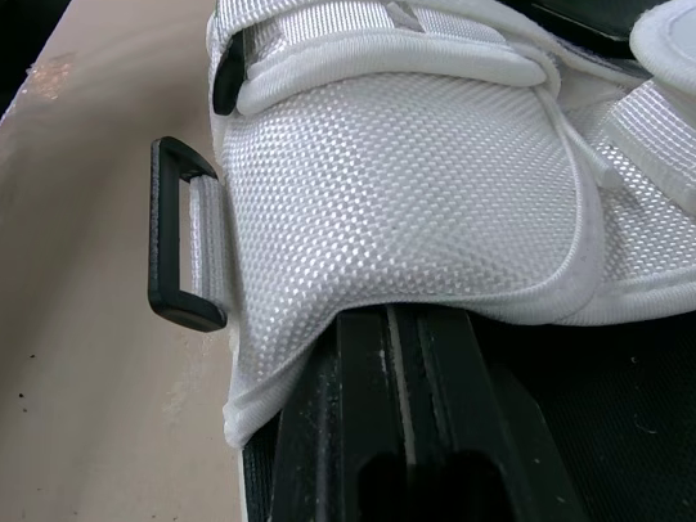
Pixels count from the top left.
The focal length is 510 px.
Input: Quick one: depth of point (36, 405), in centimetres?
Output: 12.2 cm or so.
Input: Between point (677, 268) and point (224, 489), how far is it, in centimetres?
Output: It comes to 9.1 cm.
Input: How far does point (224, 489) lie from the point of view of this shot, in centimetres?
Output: 9.9 cm.
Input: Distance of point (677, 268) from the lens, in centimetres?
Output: Estimated at 8.1 cm.
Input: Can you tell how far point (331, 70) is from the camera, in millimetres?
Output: About 77 mm.
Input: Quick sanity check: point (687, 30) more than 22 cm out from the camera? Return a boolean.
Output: False
